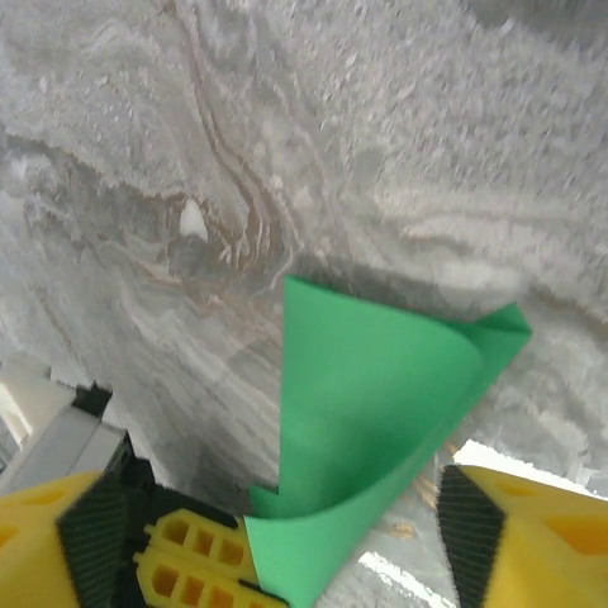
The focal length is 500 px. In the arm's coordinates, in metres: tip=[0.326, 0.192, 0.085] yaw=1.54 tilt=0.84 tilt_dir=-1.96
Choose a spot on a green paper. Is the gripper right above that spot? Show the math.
Green paper: pixel (381, 380)
Spot straight below the gripper: (455, 397)
Offset right in the picture ≈ -0.026 m
Offset up in the picture ≈ -0.001 m
Picture right, in the arm's axes = (cos(yaw), sin(yaw)) = (cos(1.54), sin(1.54)) = (0.031, 1.000)
Picture up, in the arm's axes = (-sin(yaw), cos(yaw)) = (-1.000, 0.031)
Move = offset right · picture right + offset up · picture up = -0.026 · (0.031, 1.000) + (-0.001) · (-1.000, 0.031) = (0.000, -0.026) m
Goal = tip + move = (0.326, 0.192) + (0.000, -0.026) = (0.326, 0.166) m
Length of the move = √(0.000² + (-0.026)²) = 0.026 m
Lined up (within 0.02 m)? 0.026 ≥ 0.02, so no
